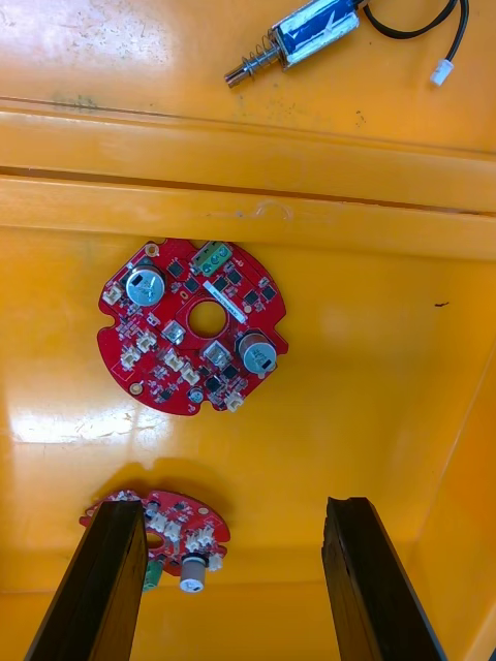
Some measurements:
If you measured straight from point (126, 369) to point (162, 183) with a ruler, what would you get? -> It comes to 0.106 m.
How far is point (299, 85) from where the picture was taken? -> That's 0.169 m.
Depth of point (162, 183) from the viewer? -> It's 0.121 m away.
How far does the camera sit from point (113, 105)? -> Estimated at 0.166 m.
